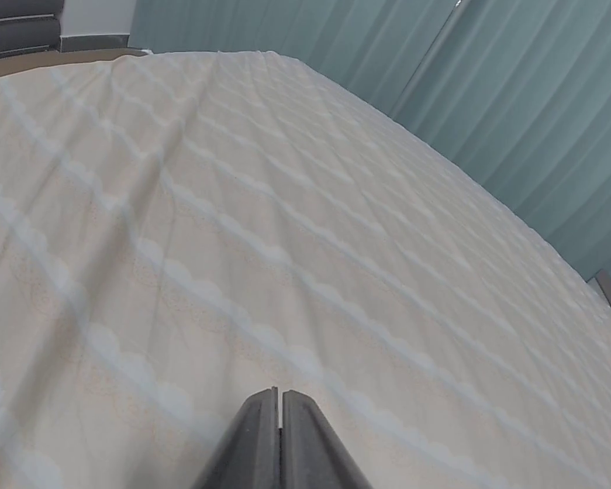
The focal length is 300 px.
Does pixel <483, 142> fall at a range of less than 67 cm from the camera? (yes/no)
No

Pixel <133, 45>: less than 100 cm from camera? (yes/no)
No

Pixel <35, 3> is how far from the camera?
Roughly 89.2 cm

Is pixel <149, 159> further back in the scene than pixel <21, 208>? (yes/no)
Yes

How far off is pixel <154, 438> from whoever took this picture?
Roughly 13.5 cm

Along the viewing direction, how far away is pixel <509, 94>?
Roughly 101.0 cm

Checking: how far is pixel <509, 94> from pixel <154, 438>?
Roughly 143.2 cm

